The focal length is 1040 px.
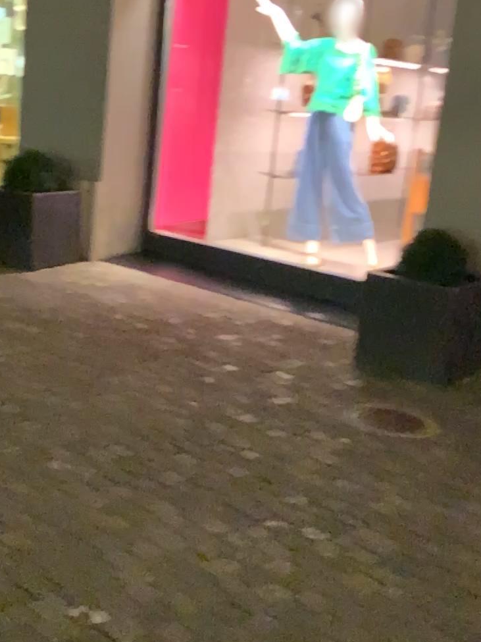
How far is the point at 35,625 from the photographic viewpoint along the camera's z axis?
2.64m

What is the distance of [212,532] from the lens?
3.25 meters

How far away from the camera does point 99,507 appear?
132 inches

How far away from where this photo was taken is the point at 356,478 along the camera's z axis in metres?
3.80

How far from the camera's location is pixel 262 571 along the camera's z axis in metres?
3.03

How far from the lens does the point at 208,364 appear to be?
4979mm
